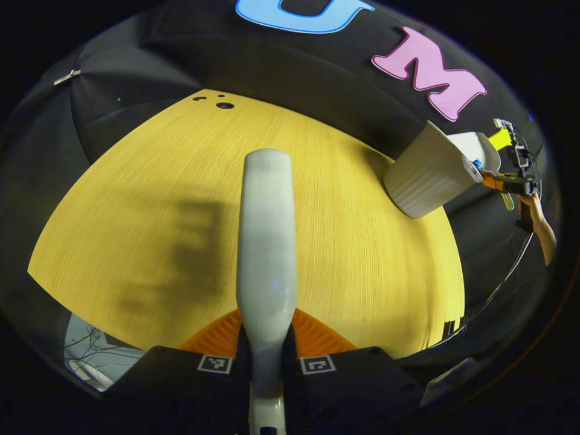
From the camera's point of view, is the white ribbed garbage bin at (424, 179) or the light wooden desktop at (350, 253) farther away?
Farther: the white ribbed garbage bin

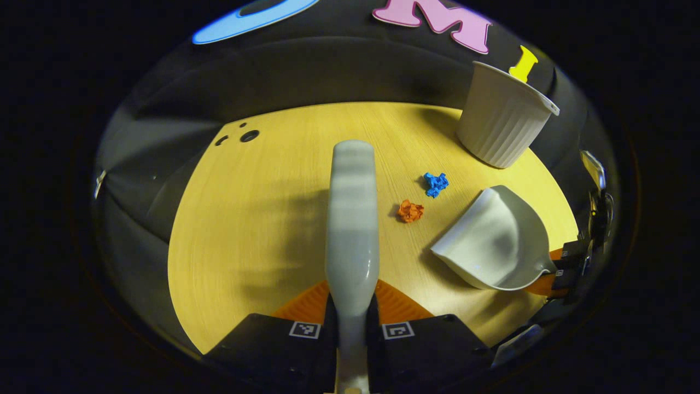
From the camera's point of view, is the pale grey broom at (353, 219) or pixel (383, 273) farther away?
Farther: pixel (383, 273)

